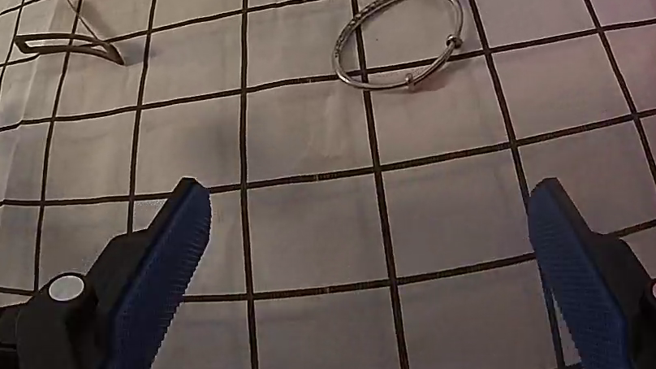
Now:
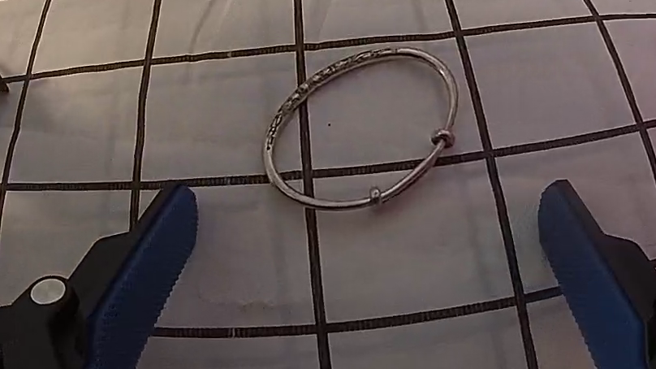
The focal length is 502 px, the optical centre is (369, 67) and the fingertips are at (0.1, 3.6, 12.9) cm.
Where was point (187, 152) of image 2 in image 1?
[279, 65]
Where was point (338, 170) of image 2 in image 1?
[384, 68]
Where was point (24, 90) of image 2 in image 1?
[148, 40]
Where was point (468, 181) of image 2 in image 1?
[474, 69]
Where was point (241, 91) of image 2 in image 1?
[316, 22]
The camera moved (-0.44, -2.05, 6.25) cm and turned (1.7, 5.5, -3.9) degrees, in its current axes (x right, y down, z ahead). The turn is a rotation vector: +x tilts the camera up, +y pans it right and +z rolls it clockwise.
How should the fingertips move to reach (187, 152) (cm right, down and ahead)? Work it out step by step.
In image 1: (279, 65)
Lens distortion: small
Corrected for the turn = (279, 65) rotated by (-1.7, -5.5, 3.9) degrees = (228, 72)
Shift in y = 72 - 152 = -80 px
Pixels from centre = 72 - 67 = 5 px
Depth = (focal length · move down - pixels from centre · move ahead) / shift = (502 · (-2.05) - 5 · 6.25) / (-80) = (-1029.1 - 31.25) / (-80) = -1060.35 / (-80) = 13.3 cm
Right of the camera ≈ -5.0 cm
Down from the camera ≈ 2.4 cm
From the fingertips = (right, down, depth) - fingertips = (-5.0, 2.4, 13.3) - (0.1, 3.6, 12.9) = (-5.1, -1.2, 0.4) cm
Between the fingers? no
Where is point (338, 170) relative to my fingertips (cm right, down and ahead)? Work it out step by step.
In image 1: (384, 68)
Lens distortion: small
Corrected for the turn = (384, 68) rotated by (-1.7, -5.5, 3.9) degrees = (335, 82)
Shift in y = 82 - 170 = -88 px
Pixels from centre = 82 - 67 = 15 px
Depth = (focal length · move down - pixels from centre · move ahead) / shift = (502 · (-2.05) - 15 · 6.25) / (-88) = (-1029.1 - 93.75) / (-88) = -1122.85 / (-88) = 12.8 cm
Right of the camera = (x - centre x) · depth / focal length = (338 - 369) · 12.8 / 502 = -0.8 cm
Down from the camera = (y - centre y) · depth / focal length = (170 - 67) · 12.8 / 502 = 2.6 cm
From the fingertips = (right, down, depth) - fingertips = (-0.8, 2.6, 12.8) - (0.1, 3.6, 12.9) = (-0.9, -1.0, -0.1) cm
Between the fingers? maybe
